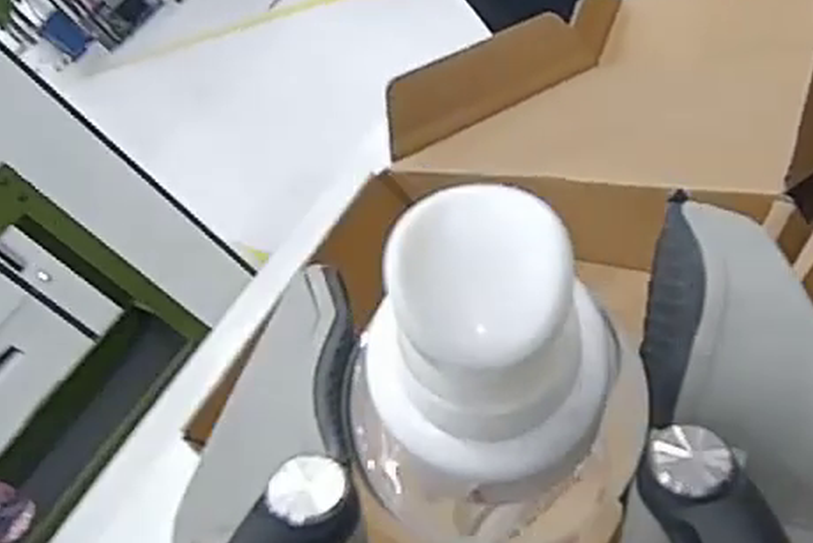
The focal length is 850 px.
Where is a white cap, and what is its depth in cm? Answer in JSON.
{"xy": [492, 358], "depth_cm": 8.6}
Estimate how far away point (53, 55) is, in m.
5.709
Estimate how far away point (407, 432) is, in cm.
9.6
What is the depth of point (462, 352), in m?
0.086
